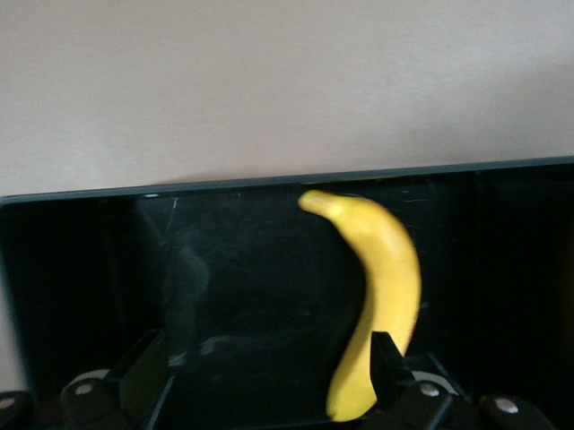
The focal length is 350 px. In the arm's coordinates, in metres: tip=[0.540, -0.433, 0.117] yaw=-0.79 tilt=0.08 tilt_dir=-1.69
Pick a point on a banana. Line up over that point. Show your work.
Banana: pixel (375, 235)
Going straight down, the gripper lands at: (269, 272)
Offset right in the image: about 0.075 m
Offset up in the image: about 0.036 m
Image right, in the arm's axes = (cos(yaw), sin(yaw)) = (cos(-0.79), sin(-0.79)) = (0.704, -0.710)
Image up, in the arm's axes = (-sin(yaw), cos(yaw)) = (0.710, 0.704)
Move = offset right * image right + offset up * image up = 0.075 * (0.704, -0.710) + 0.036 * (0.710, 0.704) = (0.078, -0.028) m
New position = tip + move = (0.540, -0.433) + (0.078, -0.028) = (0.618, -0.461) m
Length of the move = sqrt(0.078^2 + (-0.028)^2) = 0.083 m
Lined up already (within 0.02 m)? 0.083 >= 0.02, so no
